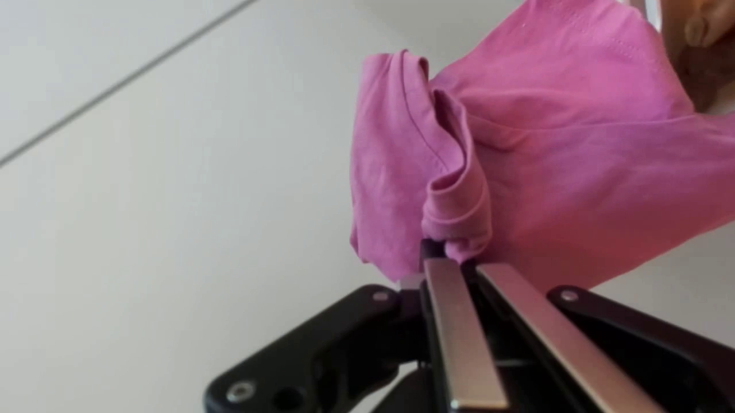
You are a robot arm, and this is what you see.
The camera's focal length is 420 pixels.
<question>The spot at <318, 110> is how far from the camera?
(A) 106.2 cm
(B) 38.9 cm
(C) 64.3 cm</question>
<answer>C</answer>
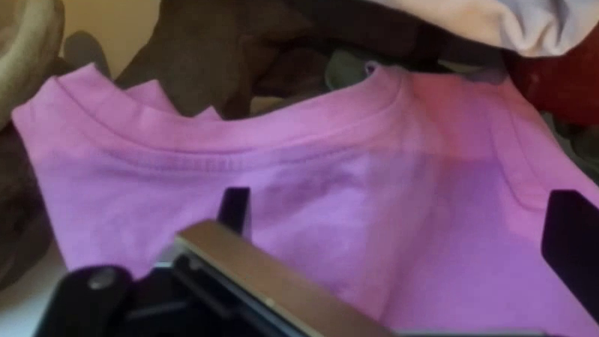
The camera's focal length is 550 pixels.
<question>The purple-pink shirt at <331, 158> is how far from the camera?
(A) 17.8 cm
(B) 8.7 cm</question>
<answer>A</answer>
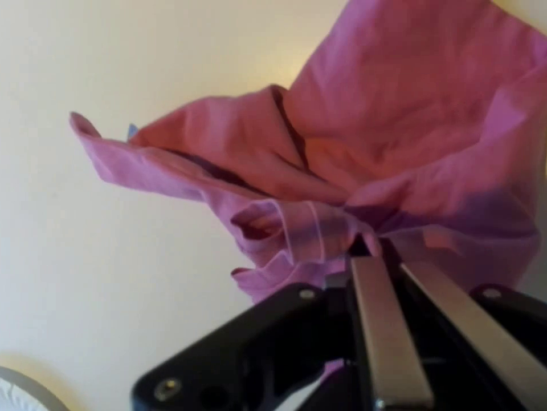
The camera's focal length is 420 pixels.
<question>The cloth at <419, 109> is how far from the camera?
(A) 5.2 cm
(B) 13.6 cm
(C) 8.5 cm
(D) 22.0 cm</question>
<answer>D</answer>
